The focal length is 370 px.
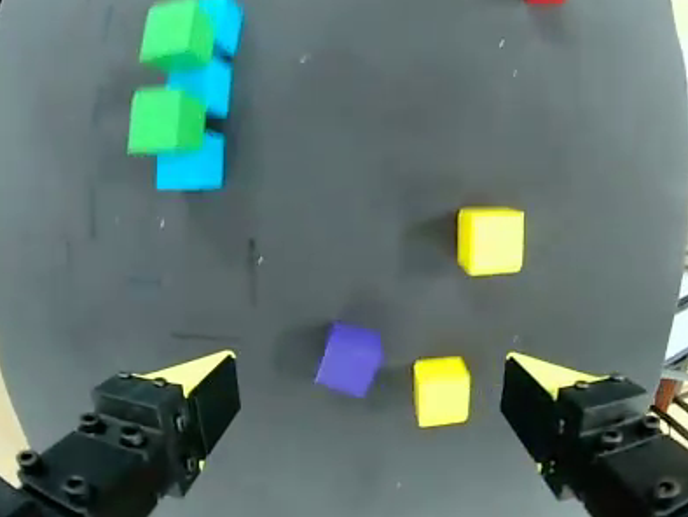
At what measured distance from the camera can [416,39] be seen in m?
0.190

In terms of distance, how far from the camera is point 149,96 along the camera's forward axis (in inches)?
5.87

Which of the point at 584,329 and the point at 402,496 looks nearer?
the point at 584,329

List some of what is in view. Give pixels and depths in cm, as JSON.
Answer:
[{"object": "purple cube", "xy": [351, 357], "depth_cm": 19.7}]

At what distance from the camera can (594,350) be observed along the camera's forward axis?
0.721 ft

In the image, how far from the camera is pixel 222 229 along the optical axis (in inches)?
8.69

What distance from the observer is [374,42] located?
0.631ft

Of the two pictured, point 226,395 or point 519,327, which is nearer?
point 226,395

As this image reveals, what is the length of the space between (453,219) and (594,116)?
12.5 centimetres

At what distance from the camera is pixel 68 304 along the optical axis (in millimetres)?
242

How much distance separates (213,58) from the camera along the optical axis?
174mm

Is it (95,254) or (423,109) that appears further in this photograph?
(95,254)

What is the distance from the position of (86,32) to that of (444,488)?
467 millimetres

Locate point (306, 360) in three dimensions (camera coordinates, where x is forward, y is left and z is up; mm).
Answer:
(233, 25, -67)

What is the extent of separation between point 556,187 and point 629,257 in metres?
0.084

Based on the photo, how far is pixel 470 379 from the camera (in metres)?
0.229

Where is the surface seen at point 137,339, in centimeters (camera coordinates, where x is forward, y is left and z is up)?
(24.2, 15.6, -6.4)

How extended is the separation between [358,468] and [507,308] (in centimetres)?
16.3
